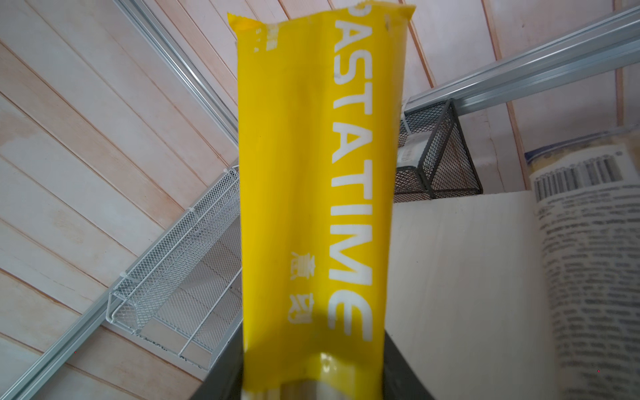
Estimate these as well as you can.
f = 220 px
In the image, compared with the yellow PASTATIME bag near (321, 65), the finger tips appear lower.
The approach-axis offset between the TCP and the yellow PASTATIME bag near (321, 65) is 1.6 cm.
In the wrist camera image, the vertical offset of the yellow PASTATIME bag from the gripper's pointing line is 9.0 cm up.
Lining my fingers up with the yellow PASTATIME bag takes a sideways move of 0.6 cm right.
